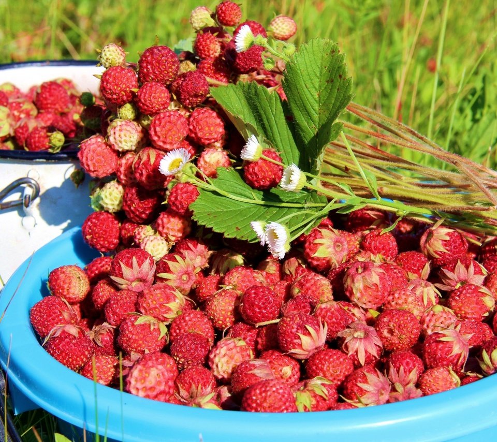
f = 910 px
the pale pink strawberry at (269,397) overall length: 16 mm
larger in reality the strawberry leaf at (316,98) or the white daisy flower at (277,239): the strawberry leaf
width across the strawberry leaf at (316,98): 24 mm
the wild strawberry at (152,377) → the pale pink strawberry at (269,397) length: 40 mm
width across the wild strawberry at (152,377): 16 mm
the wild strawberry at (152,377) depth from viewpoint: 288 mm
